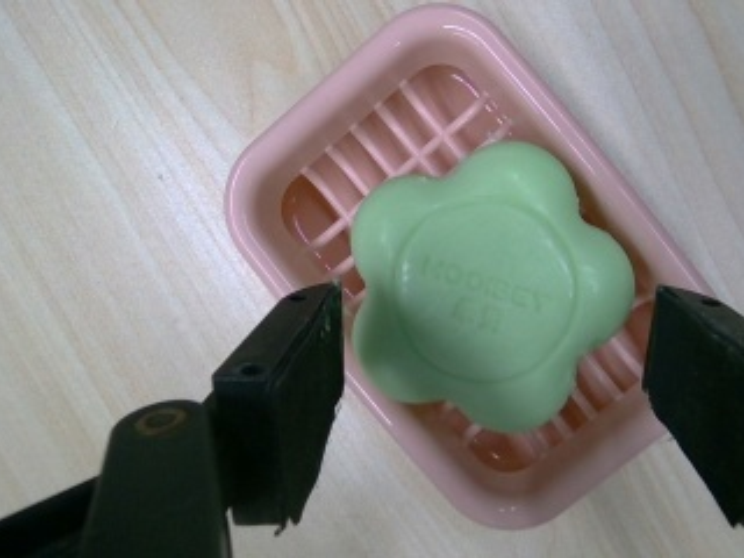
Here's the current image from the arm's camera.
**Should someone behind the camera, looking the same way, grab the green flower-shaped soap bar with their right or left hand to avoid reaching across their body?
A: left B: right**
B: right

**If someone looks at a mirrored copy of this photo, which side, right or left, should they search for the green flower-shaped soap bar?
A: left B: right**
A: left

